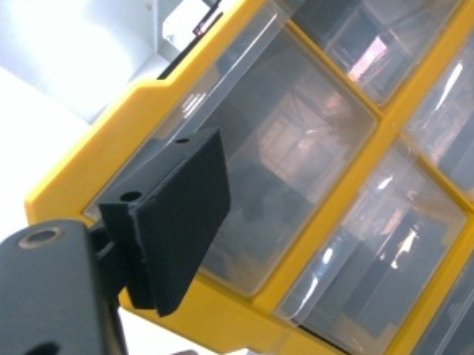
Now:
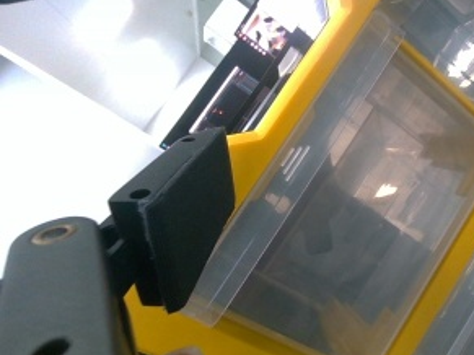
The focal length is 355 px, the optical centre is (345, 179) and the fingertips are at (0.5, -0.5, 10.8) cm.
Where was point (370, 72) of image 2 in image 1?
[259, 42]
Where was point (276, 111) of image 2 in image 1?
[182, 66]
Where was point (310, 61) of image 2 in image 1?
[214, 30]
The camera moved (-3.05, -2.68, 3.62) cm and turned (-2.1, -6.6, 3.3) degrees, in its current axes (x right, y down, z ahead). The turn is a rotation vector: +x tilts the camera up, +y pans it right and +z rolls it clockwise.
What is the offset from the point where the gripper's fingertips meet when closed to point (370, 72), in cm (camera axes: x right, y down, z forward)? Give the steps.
Match in image 1: (259, 42)
Lens distortion: small
Corrected for the turn = (259, 42) rotated by (2.1, 6.6, -3.3) degrees = (292, 34)
Parallax in x = 292 − 370 = -78 px
Pixels from centre = 292 − 345 = -53 px
Depth = (focal length × move right − pixels from centre × move ahead) / parallax = (355 × (-3.05) − (-53) × 3.62) / (-78) = (-1082.75 − (-191.86)) / (-78) = -890.89 / (-78) = 11.4 cm
Right of the camera = (x − centre x) × depth / focal length = (370 − 345) × 11.4 / 355 = 0.8 cm
Down from the camera = (y − centre y) × depth / focal length = (72 − 179) × 11.4 / 355 = -3.4 cm
From the fingertips = (right, down, depth) − fingertips = (0.8, -3.4, 11.4) − (0.5, -0.5, 10.8) = (0.3, -2.9, 0.6) cm
Would the fingertips close on that exact spot? no
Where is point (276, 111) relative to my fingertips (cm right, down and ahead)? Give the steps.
Match in image 1: (182, 66)
Lens distortion: small
Corrected for the turn = (182, 66) rotated by (2.1, 6.6, -3.3) degrees = (221, 65)
Parallax in x = 221 − 276 = -55 px
Pixels from centre = 221 − 345 = -124 px
Depth = (focal length × move right − pixels from centre × move ahead) / parallax = (355 × (-3.05) − (-124) × 3.62) / (-55) = (-1082.75 − (-448.88)) / (-55) = -633.87 / (-55) = 11.5 cm
Right of the camera = (x − centre x) × depth / focal length = (276 − 345) × 11.5 / 355 = -2.2 cm
Down from the camera = (y − centre y) × depth / focal length = (111 − 179) × 11.5 / 355 = -2.2 cm
From the fingertips = (right, down, depth) − fingertips = (-2.2, -2.2, 11.5) − (0.5, -0.5, 10.8) = (-2.7, -1.7, 0.7) cm
Would the fingertips close on that exact spot? maybe
